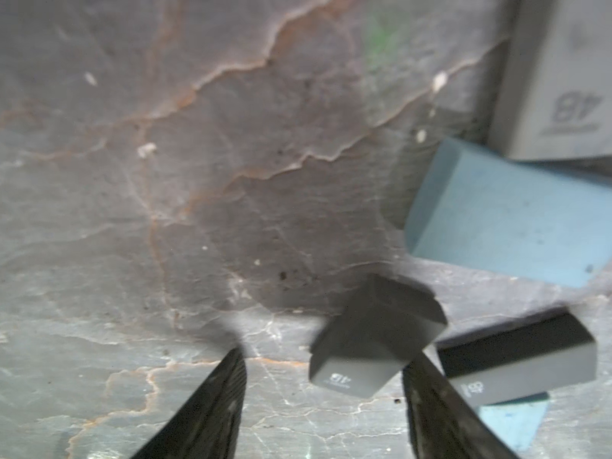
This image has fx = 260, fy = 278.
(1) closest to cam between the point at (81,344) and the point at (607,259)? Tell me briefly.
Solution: I'd say the point at (607,259).
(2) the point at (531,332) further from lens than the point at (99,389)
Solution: No.
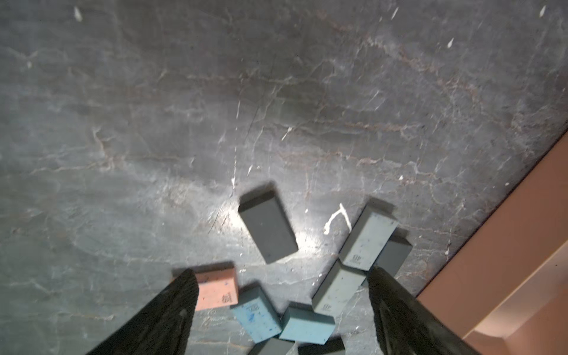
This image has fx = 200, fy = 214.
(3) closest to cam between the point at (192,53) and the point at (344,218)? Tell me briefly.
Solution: I'd say the point at (192,53).
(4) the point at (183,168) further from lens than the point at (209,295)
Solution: No.
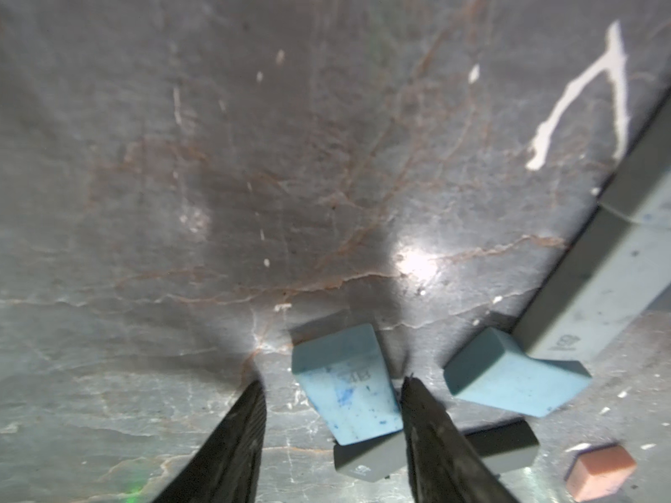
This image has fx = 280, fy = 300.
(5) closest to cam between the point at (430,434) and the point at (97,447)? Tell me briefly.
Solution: I'd say the point at (430,434).
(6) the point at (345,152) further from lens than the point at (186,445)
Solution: No.
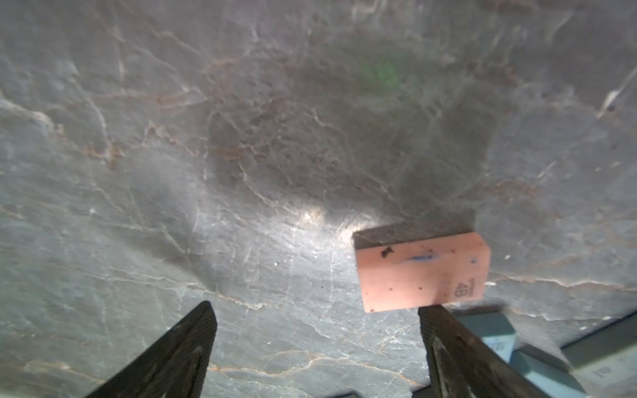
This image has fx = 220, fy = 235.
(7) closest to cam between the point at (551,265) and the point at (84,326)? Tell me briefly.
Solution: I'd say the point at (551,265).
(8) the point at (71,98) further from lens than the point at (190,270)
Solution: No.
